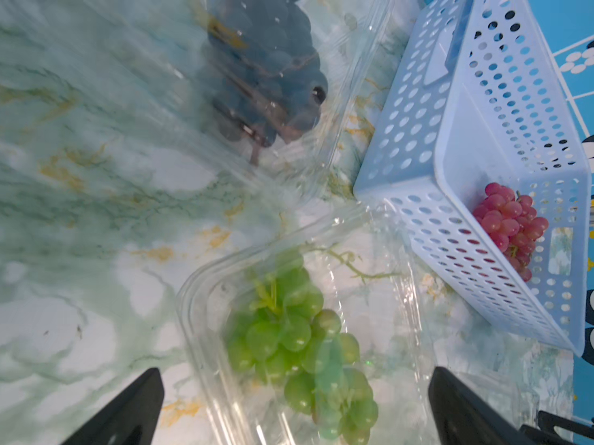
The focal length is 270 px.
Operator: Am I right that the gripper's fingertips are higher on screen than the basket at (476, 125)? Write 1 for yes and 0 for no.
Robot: 0
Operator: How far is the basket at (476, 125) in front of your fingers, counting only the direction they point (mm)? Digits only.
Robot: 326
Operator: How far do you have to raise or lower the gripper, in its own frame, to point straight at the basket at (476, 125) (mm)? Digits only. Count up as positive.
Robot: 37
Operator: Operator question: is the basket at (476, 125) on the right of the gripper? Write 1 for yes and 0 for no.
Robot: 1
